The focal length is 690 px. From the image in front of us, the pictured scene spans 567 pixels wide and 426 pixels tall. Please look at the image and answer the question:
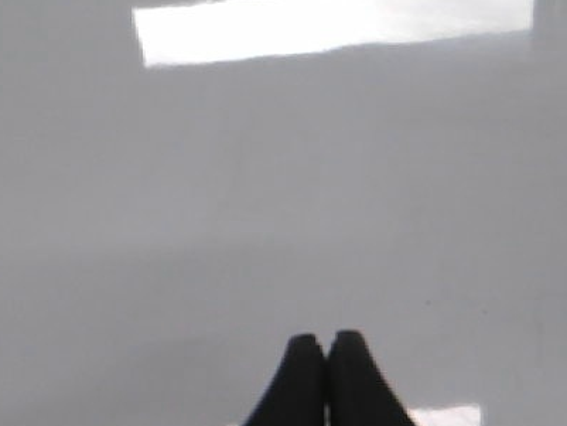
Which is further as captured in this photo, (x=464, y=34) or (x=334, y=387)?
(x=464, y=34)

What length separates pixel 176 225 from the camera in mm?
188

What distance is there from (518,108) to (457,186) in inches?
1.14

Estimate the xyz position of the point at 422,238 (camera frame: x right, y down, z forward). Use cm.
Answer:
(3.7, 0.7, 18.4)

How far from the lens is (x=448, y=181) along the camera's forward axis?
0.613 feet

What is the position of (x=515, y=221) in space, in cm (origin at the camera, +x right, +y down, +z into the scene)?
(6.2, 0.2, 18.4)

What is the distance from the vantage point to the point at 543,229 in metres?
0.183

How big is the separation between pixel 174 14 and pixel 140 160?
0.044 meters

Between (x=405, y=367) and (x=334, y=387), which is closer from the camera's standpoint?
(x=334, y=387)

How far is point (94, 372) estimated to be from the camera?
0.601 ft

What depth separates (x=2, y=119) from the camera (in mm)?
198

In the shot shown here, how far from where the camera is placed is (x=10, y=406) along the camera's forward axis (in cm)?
18.3

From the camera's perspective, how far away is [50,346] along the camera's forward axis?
0.185 meters

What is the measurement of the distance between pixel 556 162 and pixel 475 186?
0.92 inches

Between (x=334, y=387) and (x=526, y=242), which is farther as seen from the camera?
(x=526, y=242)

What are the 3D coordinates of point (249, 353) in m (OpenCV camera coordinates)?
(-0.009, 0.036, 0.182)

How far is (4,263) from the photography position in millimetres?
190

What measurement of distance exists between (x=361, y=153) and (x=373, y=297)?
40mm

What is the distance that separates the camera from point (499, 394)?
6.92 inches
